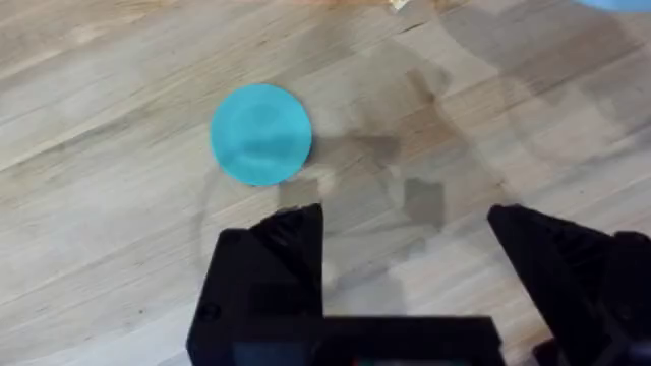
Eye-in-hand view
1. What depth would a depth sensor at the camera report for the teal plate at <260, 133>?
423 mm
2. Say the depth of the table at <122, 81>.
421 mm
3. Tell me how far into the scene pixel <189, 167> sits, measured from the camera.
425 mm
4. In this picture, how far from the camera is pixel <133, 74>?
421 mm
5. Give an estimate of the distance between pixel <439, 198> and the table at <122, 81>.
389 mm
6. How far is pixel <142, 109> from where the picture was taken?
422 mm
